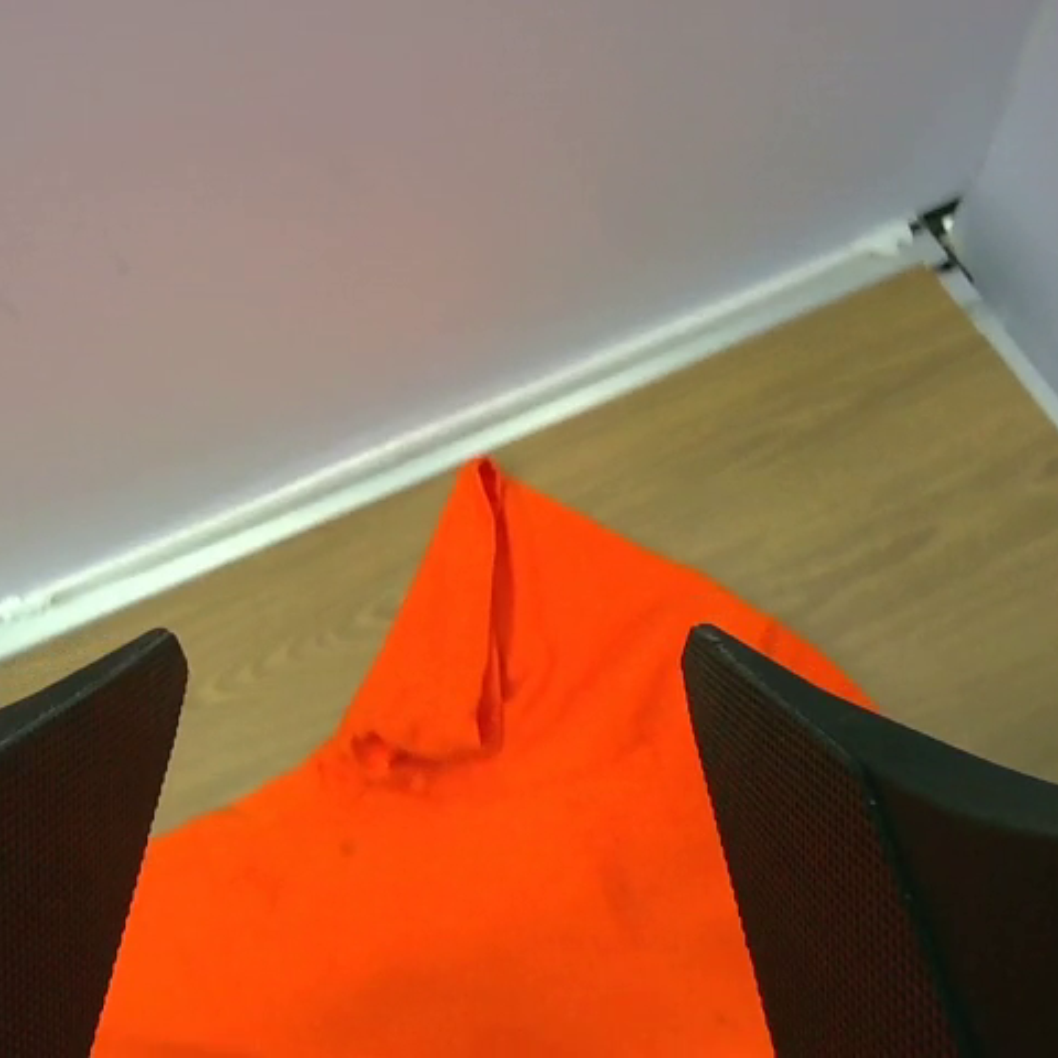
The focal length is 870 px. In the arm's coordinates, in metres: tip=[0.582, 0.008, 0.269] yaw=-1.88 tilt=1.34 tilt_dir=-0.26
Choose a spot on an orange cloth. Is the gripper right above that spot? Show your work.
Orange cloth: pixel (488, 876)
Where the gripper would land: (581, 830)
Offset right in the image ≈ -0.040 m
Offset up in the image ≈ -0.016 m
Image right, in the arm's axes = (cos(yaw), sin(yaw)) = (cos(-1.88), sin(-1.88)) = (-0.304, -0.953)
Image up, in the arm's axes = (-sin(yaw), cos(yaw)) = (0.953, -0.304)
Move = offset right * image right + offset up * image up = -0.040 * (-0.304, -0.953) + (-0.016) * (0.953, -0.304) = (-0.003, 0.043) m
Goal = tip + move = (0.582, 0.008) + (-0.003, 0.043) = (0.579, 0.051) m
Length of the move = sqrt((-0.003)^2 + 0.043^2) = 0.043 m
Lined up (within 0.02 m)? 0.043 >= 0.02, so no
